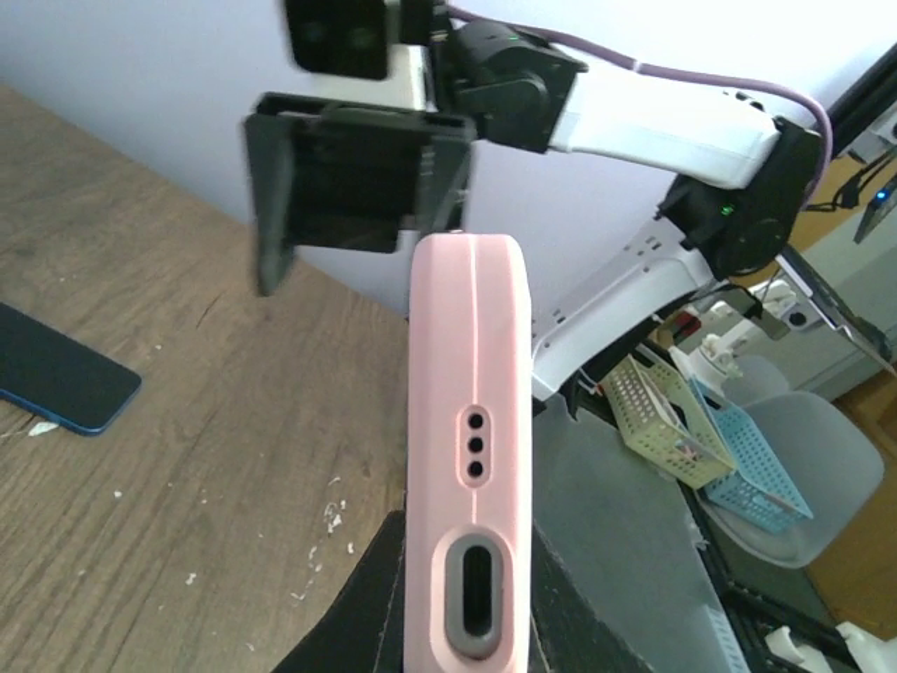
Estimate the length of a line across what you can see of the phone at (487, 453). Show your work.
Actual size: about 1.4 cm
Edge pixels: (408, 452), (531, 454)
Apparent size = sqrt((531 - 408)^2 + (454 - 452)^2) = 123 px
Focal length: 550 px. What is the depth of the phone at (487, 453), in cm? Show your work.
Depth = focal length * actual size / apparent size = 550 * 1.4 / 123 = 6.3 cm
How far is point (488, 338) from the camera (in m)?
0.07
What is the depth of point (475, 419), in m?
0.06
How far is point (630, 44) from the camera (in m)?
0.67
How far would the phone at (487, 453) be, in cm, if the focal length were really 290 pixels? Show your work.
Depth = focal length * actual size / apparent size = 290 * 1.4 / 123 = 3.3 cm
